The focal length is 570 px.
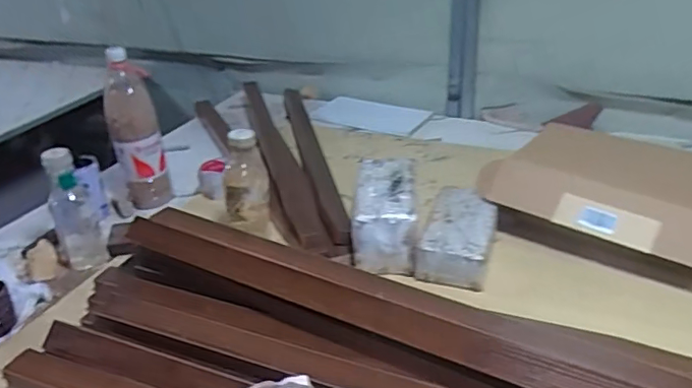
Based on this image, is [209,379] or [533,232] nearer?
[209,379]

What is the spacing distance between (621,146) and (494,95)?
0.427 metres

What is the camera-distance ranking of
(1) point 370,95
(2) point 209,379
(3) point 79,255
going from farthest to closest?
(1) point 370,95
(3) point 79,255
(2) point 209,379

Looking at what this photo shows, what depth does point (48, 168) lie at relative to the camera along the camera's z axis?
0.870 m

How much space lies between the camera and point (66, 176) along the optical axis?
877 mm

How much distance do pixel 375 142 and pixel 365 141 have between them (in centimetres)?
2.3

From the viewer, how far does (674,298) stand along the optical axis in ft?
2.680

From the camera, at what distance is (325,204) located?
96.4 cm

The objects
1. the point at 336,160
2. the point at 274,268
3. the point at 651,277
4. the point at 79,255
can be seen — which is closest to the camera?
the point at 274,268

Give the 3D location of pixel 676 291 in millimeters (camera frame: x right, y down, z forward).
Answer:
(486, 143, 833)

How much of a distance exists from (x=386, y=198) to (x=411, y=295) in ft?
0.806

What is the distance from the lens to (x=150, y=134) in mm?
1060

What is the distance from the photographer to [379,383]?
63.2cm

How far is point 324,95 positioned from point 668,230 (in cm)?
99.3

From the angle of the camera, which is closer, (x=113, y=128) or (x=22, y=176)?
(x=113, y=128)

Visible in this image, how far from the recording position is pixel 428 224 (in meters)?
0.877

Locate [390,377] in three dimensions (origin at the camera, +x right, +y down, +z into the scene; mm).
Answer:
(50, 206, 636)

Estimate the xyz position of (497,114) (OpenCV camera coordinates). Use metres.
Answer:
(0.373, -0.197, 1.398)

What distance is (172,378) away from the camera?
0.645 m

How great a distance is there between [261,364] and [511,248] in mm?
486

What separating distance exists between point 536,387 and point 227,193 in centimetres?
53.5

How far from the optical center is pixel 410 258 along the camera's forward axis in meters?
0.856
